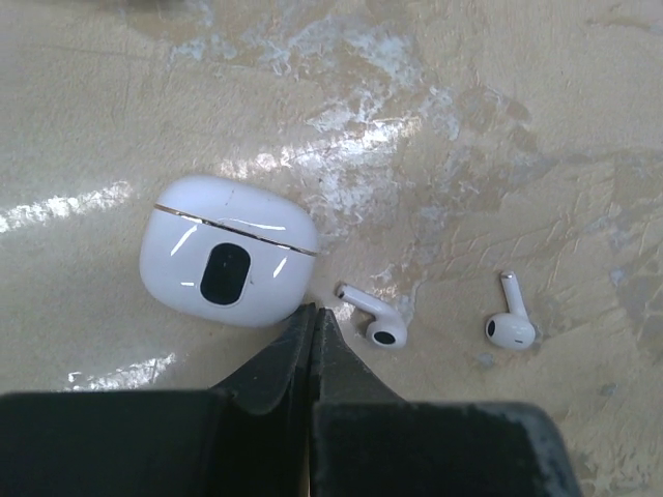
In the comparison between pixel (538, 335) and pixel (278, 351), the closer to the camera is pixel (278, 351).
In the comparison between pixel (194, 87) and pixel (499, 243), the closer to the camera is pixel (194, 87).
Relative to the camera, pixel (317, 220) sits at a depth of 15.1 centimetres.
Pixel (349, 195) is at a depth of 15.3 centimetres.
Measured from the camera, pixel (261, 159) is 14.4 centimetres away.
